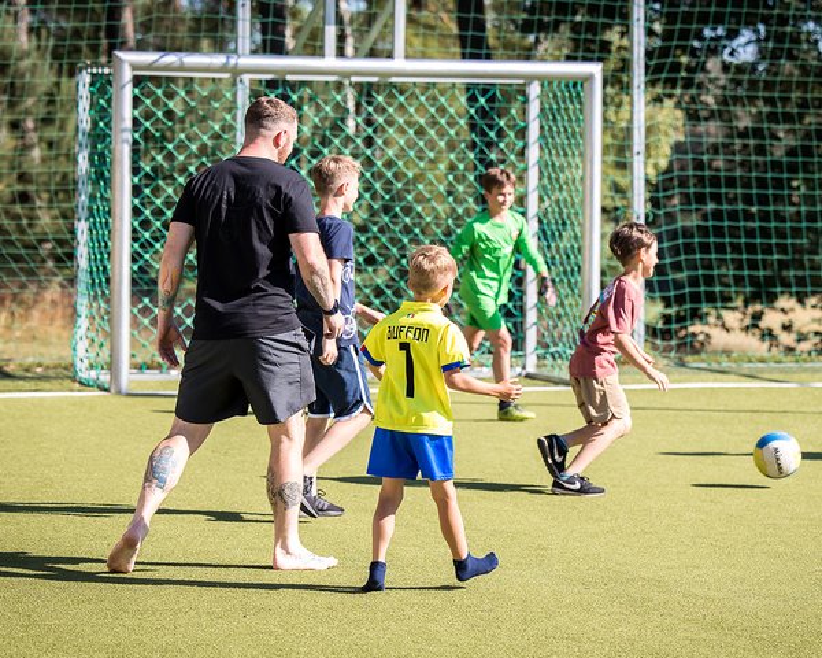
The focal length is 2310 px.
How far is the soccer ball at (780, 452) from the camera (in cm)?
1117.6
